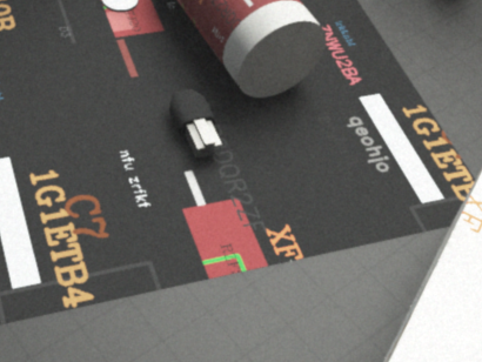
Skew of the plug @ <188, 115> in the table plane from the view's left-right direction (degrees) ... 68
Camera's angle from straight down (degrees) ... 40
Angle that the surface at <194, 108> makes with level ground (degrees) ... 0
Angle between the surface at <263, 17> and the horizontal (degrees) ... 22
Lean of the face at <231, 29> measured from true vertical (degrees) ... 29
